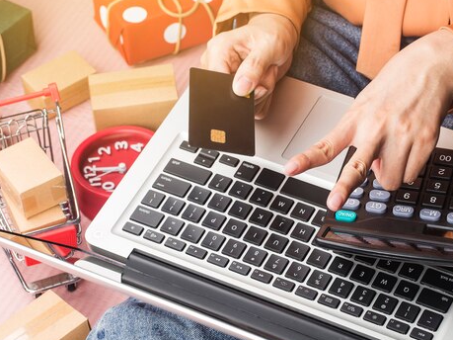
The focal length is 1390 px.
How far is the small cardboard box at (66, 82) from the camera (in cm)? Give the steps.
Edges: (29, 103), (96, 70)
Actual size ≈ 8.2 cm
Apparent size = √((96 - 29)² + (103 - 70)²) = 75 px
Depth = focal length · actual size / apparent size = 1390 · 8.2 / 75 = 152.0 cm
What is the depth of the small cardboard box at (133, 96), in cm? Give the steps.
Edges: (89, 97), (178, 97)
Actual size ≈ 9.3 cm
Apparent size = 178 - 89 = 89 px
Depth = focal length · actual size / apparent size = 1390 · 9.3 / 89 = 145.2 cm
